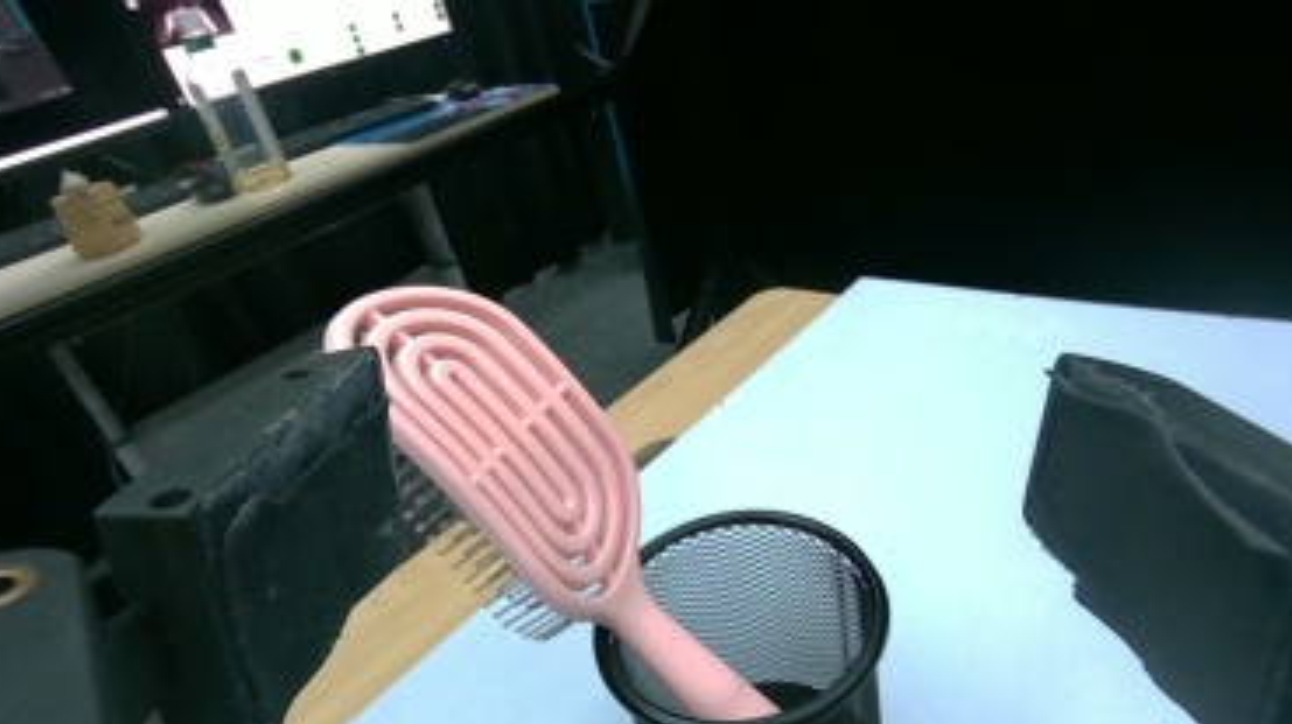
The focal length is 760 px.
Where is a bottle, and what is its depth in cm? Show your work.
Position in the image: (222, 96)
Edge pixels: (200, 111), (250, 86)
Span in the image = √((250 − 200)² + (111 − 86)²) = 56 px
Physical span ≈ 7.9 cm
Distance from the camera = focal length × physical span ÷ span in the image = 760 × 7.9 ÷ 56 = 107.2 cm
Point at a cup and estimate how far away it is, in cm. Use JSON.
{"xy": [758, 575], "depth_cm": 27.7}
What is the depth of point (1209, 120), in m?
0.952
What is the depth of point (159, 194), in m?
1.218
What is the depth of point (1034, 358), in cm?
47.9
